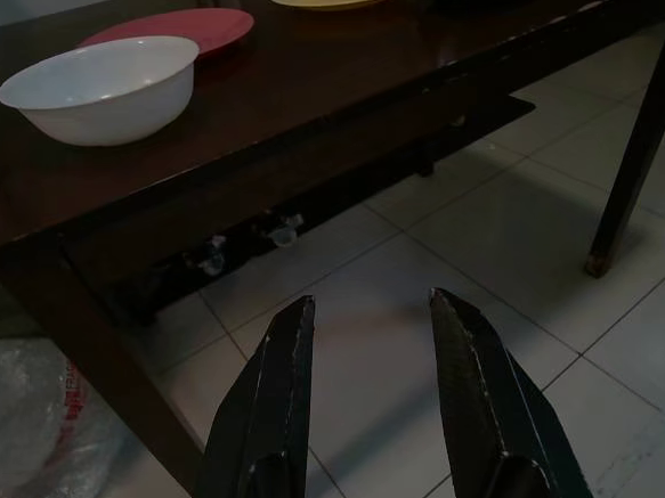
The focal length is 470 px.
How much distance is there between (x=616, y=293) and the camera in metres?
1.01

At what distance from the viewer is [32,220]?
288 millimetres

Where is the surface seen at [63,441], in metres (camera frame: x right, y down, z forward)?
(-0.444, 0.318, 0.755)

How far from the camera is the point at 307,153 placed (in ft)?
1.20

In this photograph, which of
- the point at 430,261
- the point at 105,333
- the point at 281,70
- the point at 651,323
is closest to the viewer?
the point at 105,333

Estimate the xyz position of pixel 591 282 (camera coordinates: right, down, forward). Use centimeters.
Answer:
(59.0, 7.6, 104.3)

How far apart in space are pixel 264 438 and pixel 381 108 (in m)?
0.35

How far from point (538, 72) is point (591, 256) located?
0.69 meters

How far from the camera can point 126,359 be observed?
1.250 feet

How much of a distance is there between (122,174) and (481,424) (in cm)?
30.9

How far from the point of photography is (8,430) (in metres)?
0.67

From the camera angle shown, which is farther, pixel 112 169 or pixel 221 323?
pixel 221 323

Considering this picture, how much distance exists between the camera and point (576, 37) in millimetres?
489

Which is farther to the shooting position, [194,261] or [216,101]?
[194,261]

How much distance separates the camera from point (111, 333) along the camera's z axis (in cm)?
36.0

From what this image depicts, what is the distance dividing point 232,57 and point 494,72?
10.42 inches

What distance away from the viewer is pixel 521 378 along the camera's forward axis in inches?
3.27

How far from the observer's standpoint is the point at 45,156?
356mm

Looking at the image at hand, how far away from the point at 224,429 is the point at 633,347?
3.470ft

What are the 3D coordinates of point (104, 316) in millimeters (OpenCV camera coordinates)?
(-174, 51, 350)

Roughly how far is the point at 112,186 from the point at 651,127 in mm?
928

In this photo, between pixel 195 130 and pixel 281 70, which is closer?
pixel 195 130

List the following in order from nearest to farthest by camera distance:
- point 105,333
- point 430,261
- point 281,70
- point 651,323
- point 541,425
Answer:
1. point 541,425
2. point 105,333
3. point 281,70
4. point 651,323
5. point 430,261
